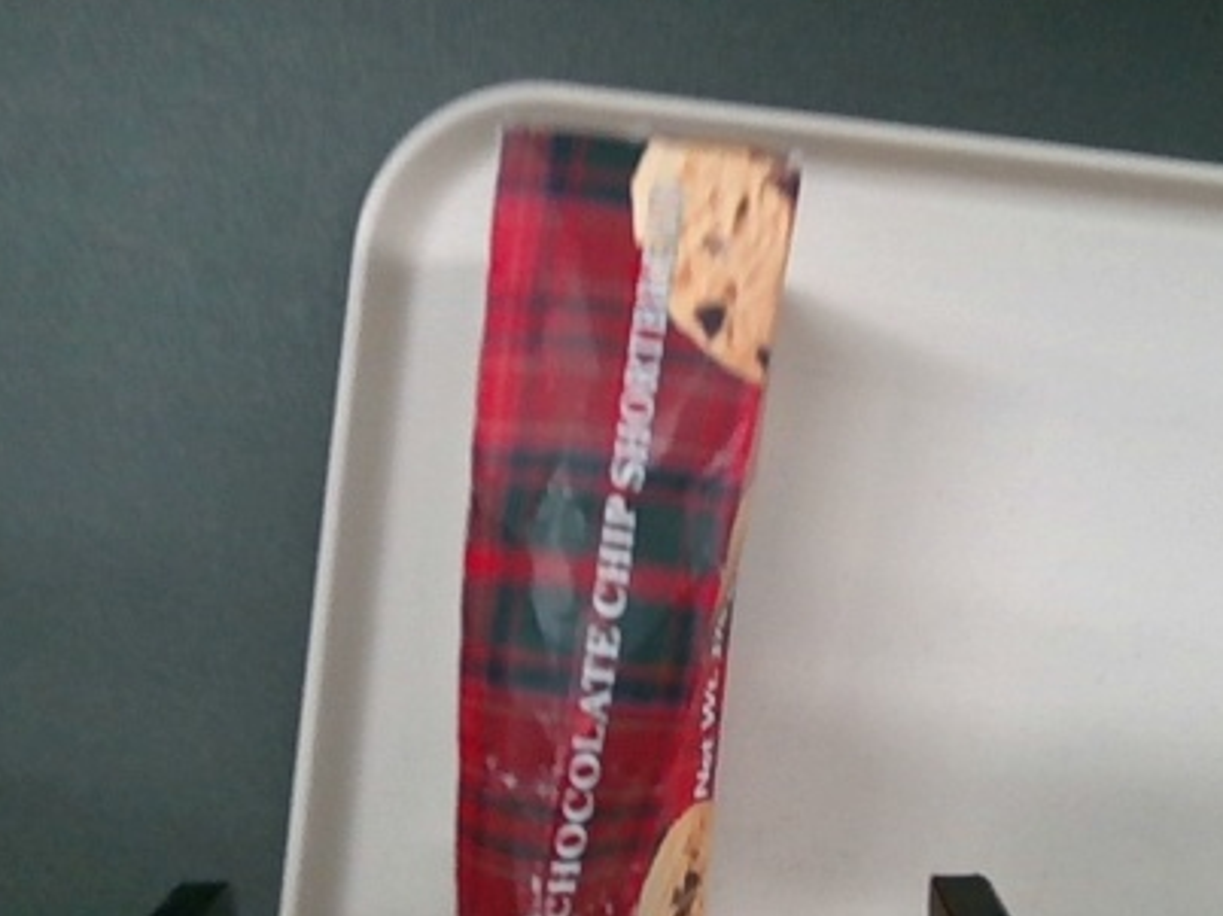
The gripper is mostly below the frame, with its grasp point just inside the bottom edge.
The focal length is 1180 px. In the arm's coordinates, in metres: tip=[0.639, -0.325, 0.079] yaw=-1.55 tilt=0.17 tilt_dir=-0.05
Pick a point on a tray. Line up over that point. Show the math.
Tray: at (1184, 573)
Going straight down, the gripper lands at: (575, 883)
Error right in the picture ≈ 0.118 m
Error up in the picture ≈ 0.038 m
Picture right, in the arm's axes = (cos(yaw), sin(yaw)) = (cos(-1.55), sin(-1.55)) = (0.021, -1.000)
Picture up, in the arm's axes = (-sin(yaw), cos(yaw)) = (1.000, 0.021)
Move = error right × picture right + error up × picture up = 0.118 × (0.021, -1.000) + 0.038 × (1.000, 0.021) = (0.040, -0.117) m
Goal = tip + move = (0.639, -0.325) + (0.040, -0.117) = (0.679, -0.442) m
Length of the move = √(0.040² + (-0.117)²) = 0.124 m
Lined up already (within 0.02 m)? 0.124 ≥ 0.02, so no
